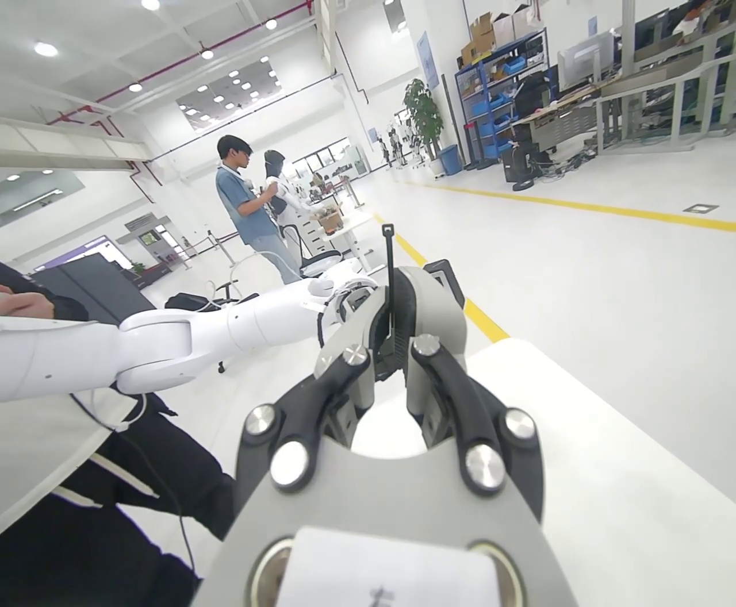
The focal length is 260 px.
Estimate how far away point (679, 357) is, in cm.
103.9
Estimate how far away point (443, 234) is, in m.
2.996
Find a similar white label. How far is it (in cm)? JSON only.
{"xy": [333, 568], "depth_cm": 4.4}
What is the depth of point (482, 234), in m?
2.632
